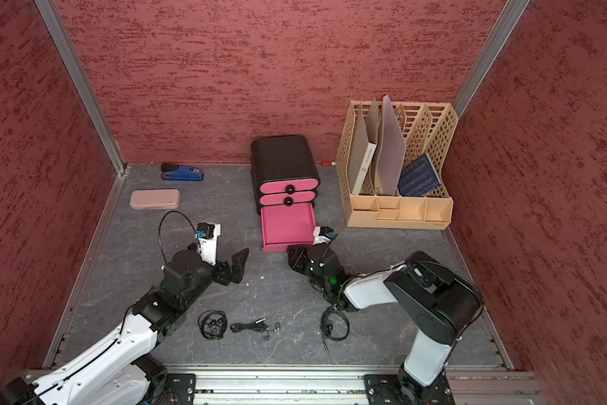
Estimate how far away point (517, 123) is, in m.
0.828
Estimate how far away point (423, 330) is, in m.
0.517
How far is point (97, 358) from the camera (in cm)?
48.6
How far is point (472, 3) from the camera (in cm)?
82.6
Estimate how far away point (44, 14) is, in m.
0.819
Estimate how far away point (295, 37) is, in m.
0.881
